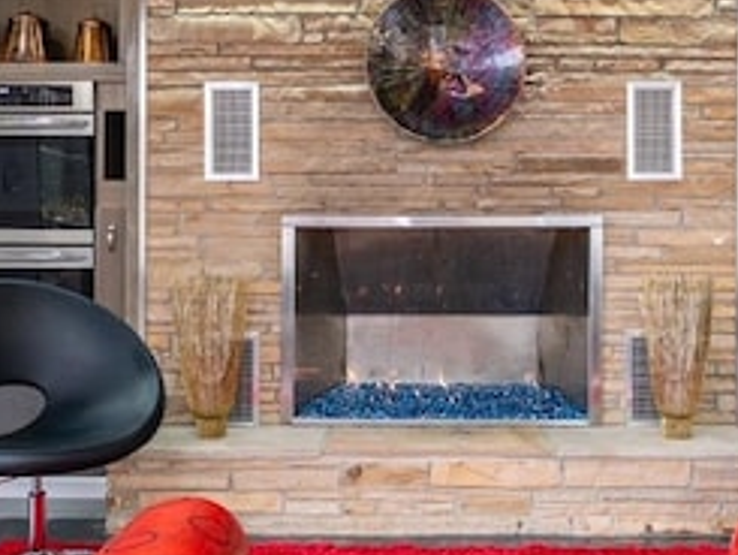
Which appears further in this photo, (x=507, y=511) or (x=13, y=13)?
(x=13, y=13)

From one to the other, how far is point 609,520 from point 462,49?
1.88 metres

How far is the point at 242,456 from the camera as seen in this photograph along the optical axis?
11.7 feet

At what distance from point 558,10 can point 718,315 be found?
1.40 m

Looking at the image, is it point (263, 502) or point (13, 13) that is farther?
point (13, 13)

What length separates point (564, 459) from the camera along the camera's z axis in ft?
11.5

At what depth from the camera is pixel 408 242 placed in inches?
160

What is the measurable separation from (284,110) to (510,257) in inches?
44.5

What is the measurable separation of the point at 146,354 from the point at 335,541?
3.11ft

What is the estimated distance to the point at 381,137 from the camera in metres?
3.91

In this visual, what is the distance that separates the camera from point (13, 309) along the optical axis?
322 centimetres

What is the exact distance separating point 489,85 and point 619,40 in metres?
0.58

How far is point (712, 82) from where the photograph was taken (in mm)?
3843

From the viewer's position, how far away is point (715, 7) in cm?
382

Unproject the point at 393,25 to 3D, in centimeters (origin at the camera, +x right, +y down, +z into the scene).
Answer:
(10, -101, 382)

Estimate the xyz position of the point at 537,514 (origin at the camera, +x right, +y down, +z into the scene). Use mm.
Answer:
(617, 850, 3509)

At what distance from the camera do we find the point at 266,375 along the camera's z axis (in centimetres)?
394

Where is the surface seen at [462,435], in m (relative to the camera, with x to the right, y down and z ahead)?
(0.37, 0.60, 3.73)

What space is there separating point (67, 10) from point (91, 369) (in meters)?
1.86

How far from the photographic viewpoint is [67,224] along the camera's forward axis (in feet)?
13.3
